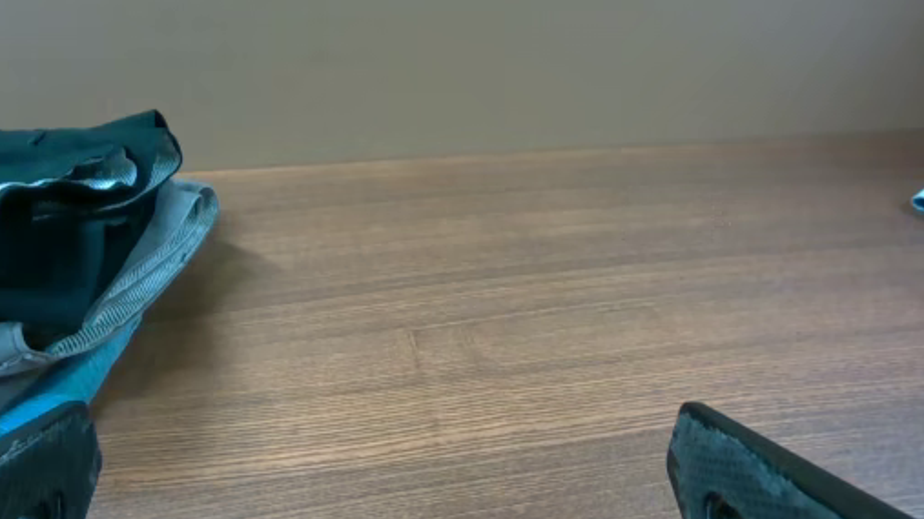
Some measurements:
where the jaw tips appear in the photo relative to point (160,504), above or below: Above.
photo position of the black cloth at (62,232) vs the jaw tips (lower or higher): Higher.
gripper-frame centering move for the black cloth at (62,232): Left: 15.0 centimetres and down: 5.1 centimetres.
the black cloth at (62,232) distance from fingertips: 23.4 centimetres.
